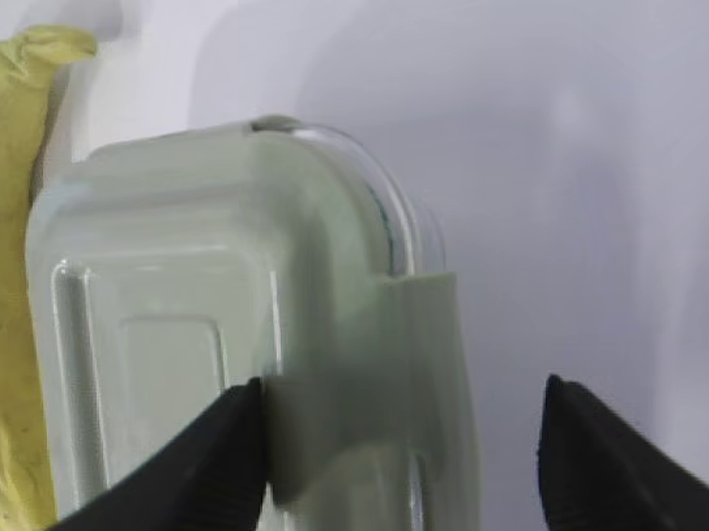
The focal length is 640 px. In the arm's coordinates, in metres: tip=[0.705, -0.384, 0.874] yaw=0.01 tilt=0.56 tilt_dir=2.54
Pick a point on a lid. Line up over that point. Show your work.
Lid: at (183, 364)
Spot straight below the gripper: (401, 423)
Error right in the picture ~ -0.044 m
Error up in the picture ~ 0.009 m
Picture right, in the arm's axes = (cos(yaw), sin(yaw)) = (cos(0.01), sin(0.01)) = (1.000, 0.010)
Picture up, in the arm's axes = (-sin(yaw), cos(yaw)) = (-0.010, 1.000)
Move = error right * picture right + error up * picture up = -0.044 * (1.000, 0.010) + 0.009 * (-0.010, 1.000) = (-0.044, 0.009) m
New position = tip + move = (0.705, -0.384) + (-0.044, 0.009) = (0.661, -0.375) m
Distance to move = sqrt((-0.044)**2 + 0.009**2) = 0.045 m
Lined up to begin with (within 0.02 m)? 0.045 >= 0.02, so no
